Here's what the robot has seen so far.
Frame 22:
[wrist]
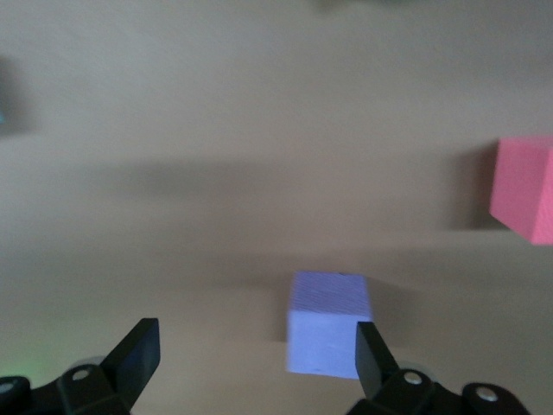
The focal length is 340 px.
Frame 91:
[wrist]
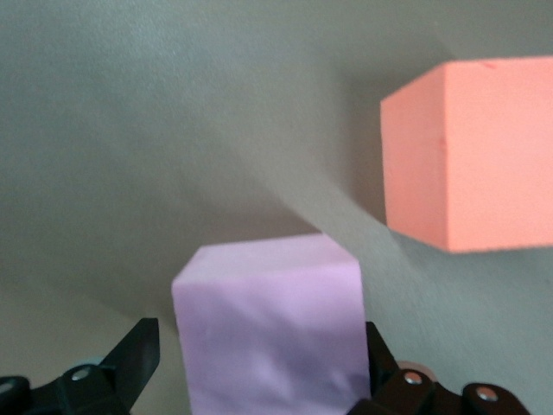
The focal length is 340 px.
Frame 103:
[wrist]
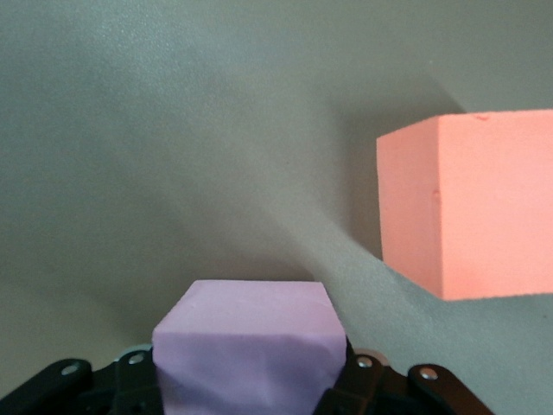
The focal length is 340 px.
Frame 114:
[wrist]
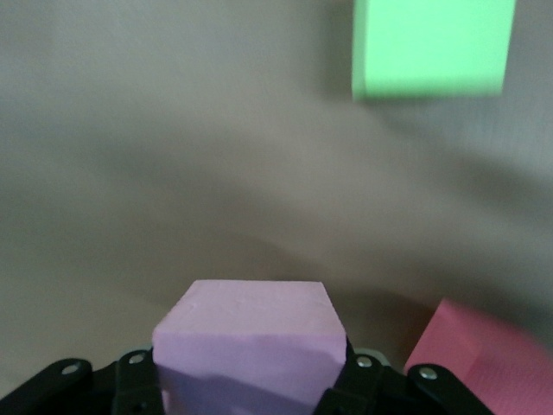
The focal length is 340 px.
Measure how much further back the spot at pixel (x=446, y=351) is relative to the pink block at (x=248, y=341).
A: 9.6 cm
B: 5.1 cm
A
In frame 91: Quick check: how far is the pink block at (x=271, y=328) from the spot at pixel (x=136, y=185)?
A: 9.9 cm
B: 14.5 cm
A
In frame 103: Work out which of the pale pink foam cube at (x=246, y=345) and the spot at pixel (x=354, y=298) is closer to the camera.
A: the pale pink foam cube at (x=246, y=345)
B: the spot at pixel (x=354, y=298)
A
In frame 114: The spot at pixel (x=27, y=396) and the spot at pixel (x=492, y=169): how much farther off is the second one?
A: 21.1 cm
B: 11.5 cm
B
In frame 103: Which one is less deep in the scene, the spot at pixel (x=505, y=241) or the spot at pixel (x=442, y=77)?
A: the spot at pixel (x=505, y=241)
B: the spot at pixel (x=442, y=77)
A
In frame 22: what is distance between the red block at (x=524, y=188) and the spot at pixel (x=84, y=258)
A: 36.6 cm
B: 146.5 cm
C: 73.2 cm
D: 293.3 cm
A
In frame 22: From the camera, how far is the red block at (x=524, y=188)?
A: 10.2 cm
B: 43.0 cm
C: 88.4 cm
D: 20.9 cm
D
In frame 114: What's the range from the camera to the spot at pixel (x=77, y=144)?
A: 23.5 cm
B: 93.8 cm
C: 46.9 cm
A
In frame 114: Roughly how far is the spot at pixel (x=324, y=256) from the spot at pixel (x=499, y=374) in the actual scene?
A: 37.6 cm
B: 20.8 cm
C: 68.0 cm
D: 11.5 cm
D
